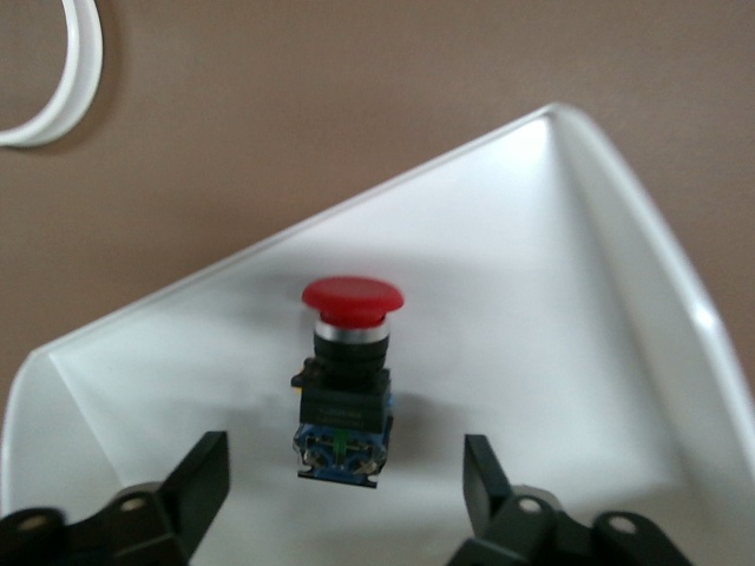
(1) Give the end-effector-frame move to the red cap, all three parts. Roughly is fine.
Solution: 2 mm left / 52 mm up / 19 mm forward.
